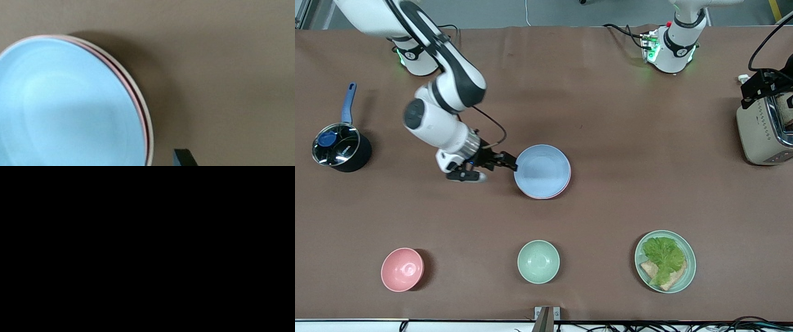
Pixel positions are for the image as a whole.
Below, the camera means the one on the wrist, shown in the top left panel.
Along the tool's pointing axis, how far past the tip is the blue plate @ [62, 129]?
17.7 cm.
Which way to the blue plate @ [62, 129] from the tool tip, left or right?
Left.
